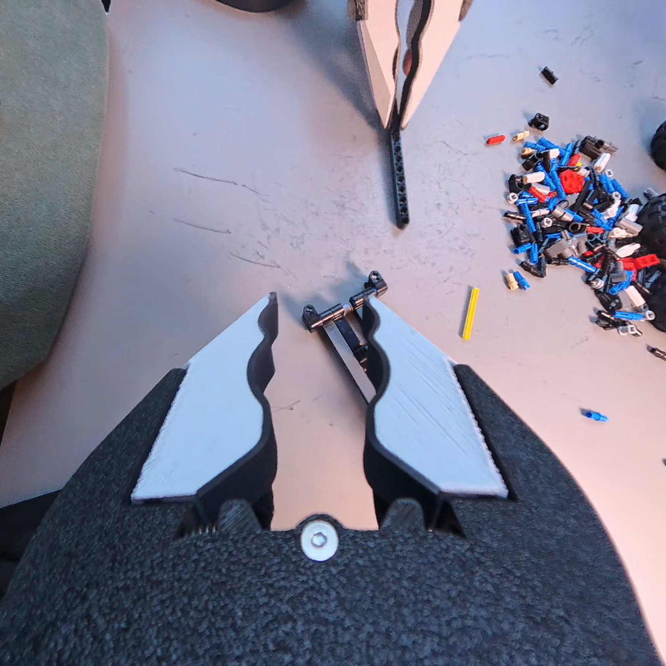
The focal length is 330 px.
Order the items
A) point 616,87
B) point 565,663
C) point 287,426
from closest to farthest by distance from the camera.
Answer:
point 565,663 < point 287,426 < point 616,87

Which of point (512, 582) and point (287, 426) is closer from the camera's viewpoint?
point (512, 582)

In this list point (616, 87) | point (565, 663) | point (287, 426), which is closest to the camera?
point (565, 663)

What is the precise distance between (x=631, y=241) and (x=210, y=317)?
342mm

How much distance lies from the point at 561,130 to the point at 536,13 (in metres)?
0.124

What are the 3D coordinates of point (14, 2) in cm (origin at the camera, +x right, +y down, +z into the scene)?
(-17.9, -18.5, 17.6)

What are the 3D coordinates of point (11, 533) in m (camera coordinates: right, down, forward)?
(-0.157, 0.098, 0.154)

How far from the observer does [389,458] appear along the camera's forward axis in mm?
70

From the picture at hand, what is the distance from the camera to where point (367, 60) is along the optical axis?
8.68 inches

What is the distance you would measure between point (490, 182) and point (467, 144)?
0.037 metres

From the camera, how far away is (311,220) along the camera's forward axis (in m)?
0.233

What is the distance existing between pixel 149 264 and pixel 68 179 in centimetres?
6.2

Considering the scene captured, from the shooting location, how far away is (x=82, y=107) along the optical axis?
0.643ft

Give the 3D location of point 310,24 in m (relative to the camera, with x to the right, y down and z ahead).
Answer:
(-0.019, -0.249, 0.262)

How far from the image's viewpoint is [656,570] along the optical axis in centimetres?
23.3

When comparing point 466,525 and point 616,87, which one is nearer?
point 466,525

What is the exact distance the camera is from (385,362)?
0.098 metres

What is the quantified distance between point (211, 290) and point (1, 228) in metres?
0.105

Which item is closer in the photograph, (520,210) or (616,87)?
(520,210)

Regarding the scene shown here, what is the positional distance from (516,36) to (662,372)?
0.315 metres

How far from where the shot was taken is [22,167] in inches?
6.62

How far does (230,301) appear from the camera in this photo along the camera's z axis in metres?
0.212

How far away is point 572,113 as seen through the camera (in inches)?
11.67
